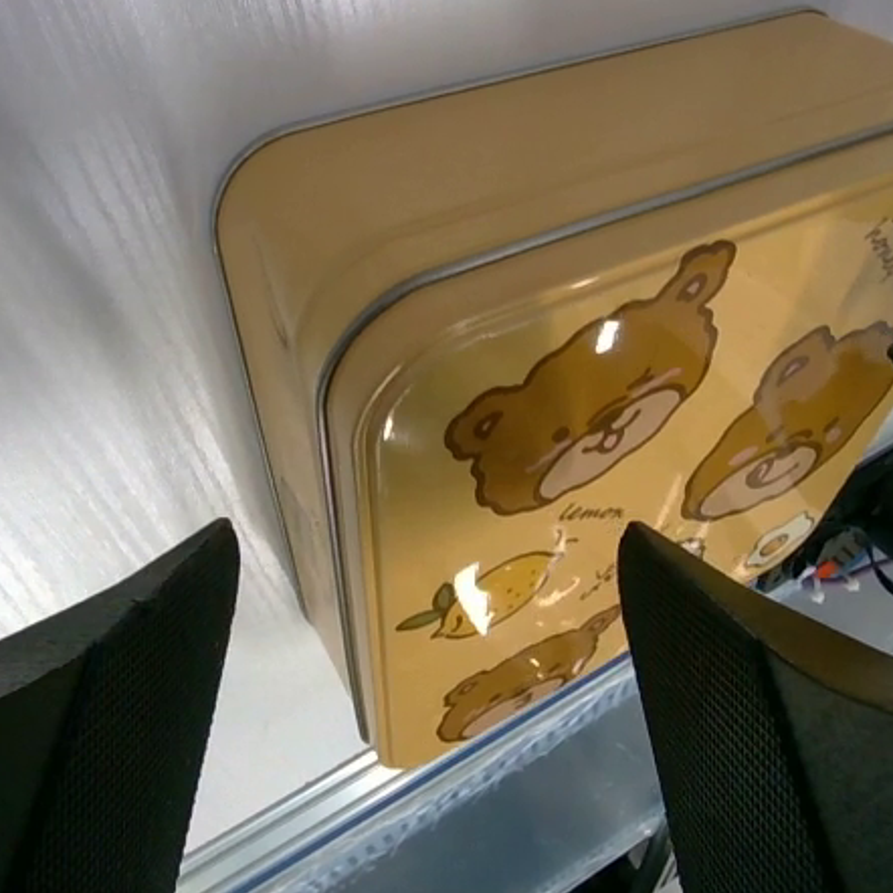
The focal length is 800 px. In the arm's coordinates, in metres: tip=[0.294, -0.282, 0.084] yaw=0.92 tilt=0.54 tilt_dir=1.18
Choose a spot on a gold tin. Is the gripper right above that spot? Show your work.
Gold tin: at (552, 306)
Going straight down, the gripper lands at: (425, 531)
Error right in the picture ~ 0.021 m
Error up in the picture ~ 0.045 m
Picture right, in the arm's axes = (cos(yaw), sin(yaw)) = (cos(0.92), sin(0.92)) = (0.606, 0.796)
Picture up, in the arm's axes = (-sin(yaw), cos(yaw)) = (-0.796, 0.606)
Move = error right * picture right + error up * picture up = 0.021 * (0.606, 0.796) + 0.045 * (-0.796, 0.606) = (-0.023, 0.044) m
Target = tip + move = (0.294, -0.282) + (-0.023, 0.044) = (0.271, -0.238) m
Distance to move = sqrt((-0.023)**2 + 0.044**2) = 0.050 m
Lined up (within 0.02 m)? 0.050 >= 0.02, so no
